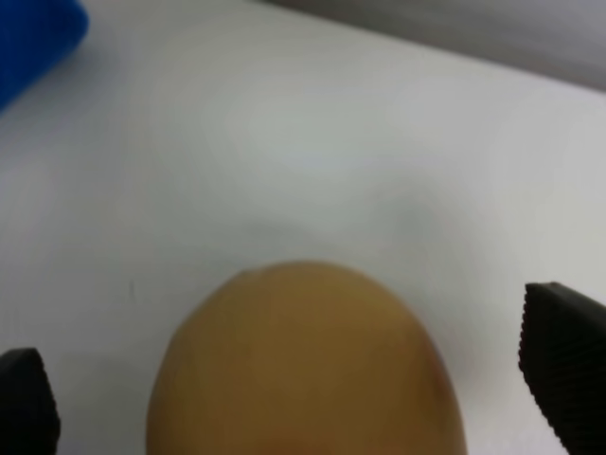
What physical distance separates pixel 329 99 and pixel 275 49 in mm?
24

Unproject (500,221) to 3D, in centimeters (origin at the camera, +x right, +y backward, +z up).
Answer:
(6.0, -17.9, 0.2)

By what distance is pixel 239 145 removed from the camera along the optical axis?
181 mm

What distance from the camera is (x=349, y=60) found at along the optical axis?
187 millimetres

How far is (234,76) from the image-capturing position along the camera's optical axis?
0.185m

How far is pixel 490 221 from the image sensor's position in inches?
7.01

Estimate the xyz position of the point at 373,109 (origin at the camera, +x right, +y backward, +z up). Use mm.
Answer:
(22, -183, 38)

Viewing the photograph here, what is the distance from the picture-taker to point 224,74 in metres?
0.185

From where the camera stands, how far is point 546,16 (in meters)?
0.198

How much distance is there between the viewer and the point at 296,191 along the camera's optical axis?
0.179 meters

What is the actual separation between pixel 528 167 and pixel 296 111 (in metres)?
0.075

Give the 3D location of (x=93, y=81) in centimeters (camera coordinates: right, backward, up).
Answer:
(-6.8, -18.6, 4.7)

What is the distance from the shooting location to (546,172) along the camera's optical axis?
183 millimetres

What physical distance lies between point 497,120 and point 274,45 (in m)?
0.075

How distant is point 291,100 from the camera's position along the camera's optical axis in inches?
7.23

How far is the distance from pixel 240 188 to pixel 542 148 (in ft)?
0.314

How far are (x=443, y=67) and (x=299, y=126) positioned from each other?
0.051 metres
